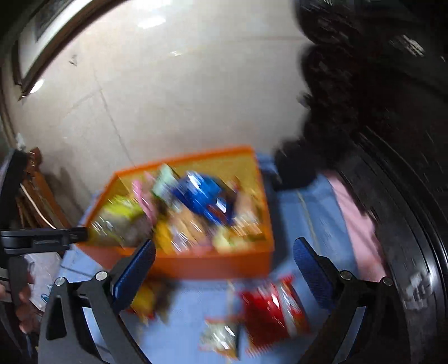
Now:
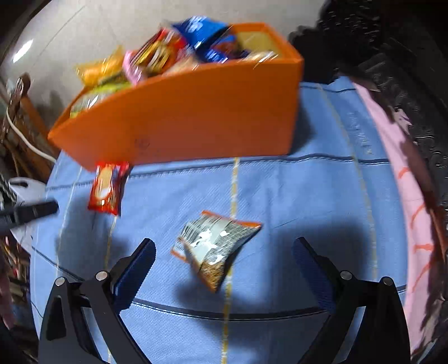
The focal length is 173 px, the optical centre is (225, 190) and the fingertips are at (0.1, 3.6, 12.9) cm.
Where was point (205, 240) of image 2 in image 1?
[216, 338]
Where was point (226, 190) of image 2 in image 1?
[223, 305]
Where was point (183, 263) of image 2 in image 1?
[206, 352]
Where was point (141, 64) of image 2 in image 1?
[150, 194]
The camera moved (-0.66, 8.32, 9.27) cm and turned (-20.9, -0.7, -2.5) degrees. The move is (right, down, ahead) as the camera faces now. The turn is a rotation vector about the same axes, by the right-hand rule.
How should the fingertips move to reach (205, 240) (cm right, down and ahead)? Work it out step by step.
Match in image 1: (216, 338)
Lens distortion: too large to triangulate
Depth ≈ 14.0 cm
Right of the camera ≈ -1.7 cm
Down from the camera ≈ 4.2 cm
Offset = (right, down, depth) − fingertips = (-1.7, 4.2, 14.0) − (0.1, 3.6, 12.9) = (-1.8, 0.6, 1.1) cm
Would closing now pinch that exact spot? maybe
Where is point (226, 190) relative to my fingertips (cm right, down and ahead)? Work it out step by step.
Match in image 1: (223, 305)
Lens distortion: too large to triangulate
Depth ≈ 17.7 cm
Right of the camera = (x − centre x) × depth / focal length = (226 − 225) × 17.7 / 173 = 0.1 cm
Down from the camera = (y − centre y) × depth / focal length = (190 − 190) × 17.7 / 173 = 0.0 cm
Offset = (right, down, depth) − fingertips = (0.1, 0.0, 17.7) − (0.1, 3.6, 12.9) = (0.0, -3.6, 4.8) cm
Would closing now pinch that exact spot? no
